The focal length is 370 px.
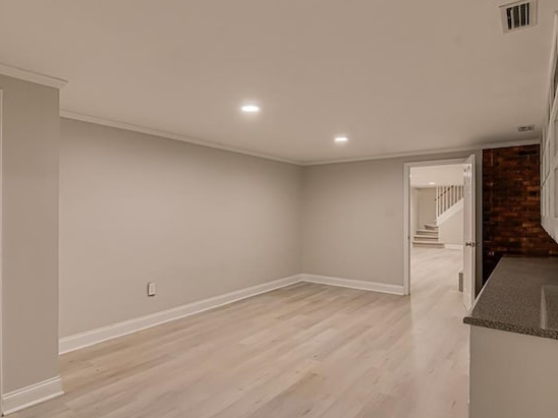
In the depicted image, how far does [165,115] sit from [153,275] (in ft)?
6.07

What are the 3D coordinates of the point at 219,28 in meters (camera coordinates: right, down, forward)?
(-0.31, -0.93, 1.88)

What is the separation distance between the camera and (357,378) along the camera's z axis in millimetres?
2955

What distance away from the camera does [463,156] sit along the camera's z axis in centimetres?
539

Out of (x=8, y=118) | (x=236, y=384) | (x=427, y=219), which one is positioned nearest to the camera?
(x=8, y=118)

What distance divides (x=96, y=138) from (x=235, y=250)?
2.54 metres

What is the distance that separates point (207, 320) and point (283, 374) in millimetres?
1681

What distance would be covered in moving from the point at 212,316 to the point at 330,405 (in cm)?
237

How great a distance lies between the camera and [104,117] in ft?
12.0

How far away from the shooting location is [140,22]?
5.98ft

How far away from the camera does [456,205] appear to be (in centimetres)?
1355

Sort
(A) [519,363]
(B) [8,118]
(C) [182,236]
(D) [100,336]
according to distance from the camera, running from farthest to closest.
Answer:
(C) [182,236] → (D) [100,336] → (B) [8,118] → (A) [519,363]

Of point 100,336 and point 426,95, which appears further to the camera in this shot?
point 100,336

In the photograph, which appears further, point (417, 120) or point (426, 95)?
point (417, 120)

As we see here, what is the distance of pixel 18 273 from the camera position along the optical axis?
2.42 meters

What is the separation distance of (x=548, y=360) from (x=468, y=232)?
3624 millimetres

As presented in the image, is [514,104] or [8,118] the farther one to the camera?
[514,104]

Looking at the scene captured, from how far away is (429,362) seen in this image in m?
3.30

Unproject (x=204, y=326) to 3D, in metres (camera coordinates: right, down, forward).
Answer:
(-0.87, 1.36, 4.19)

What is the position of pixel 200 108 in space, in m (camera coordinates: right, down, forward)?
(-0.73, -0.93, 3.35)

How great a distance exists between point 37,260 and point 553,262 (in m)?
4.84

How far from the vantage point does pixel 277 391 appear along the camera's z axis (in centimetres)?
274

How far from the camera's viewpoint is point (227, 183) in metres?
5.30
